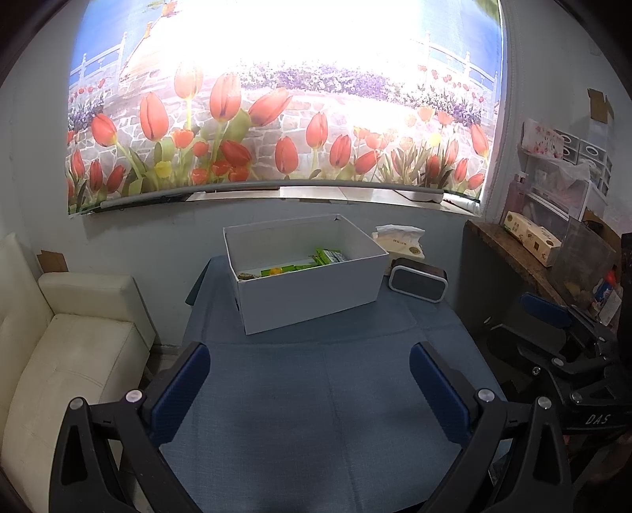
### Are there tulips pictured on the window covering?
Yes, the window covering shows red tulips.

### 30 centimetres: is the spot at (161, 219) farther than that from the camera? Yes or no?
yes

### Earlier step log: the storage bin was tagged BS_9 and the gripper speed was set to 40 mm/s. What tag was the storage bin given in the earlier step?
BS_9

### How far off is the blue-clothed table at (316, 414) from whoever took this picture in cm?
around 30.2 centimetres

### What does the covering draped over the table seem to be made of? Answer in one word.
Fabric

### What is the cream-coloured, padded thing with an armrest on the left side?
A sofa or armchair

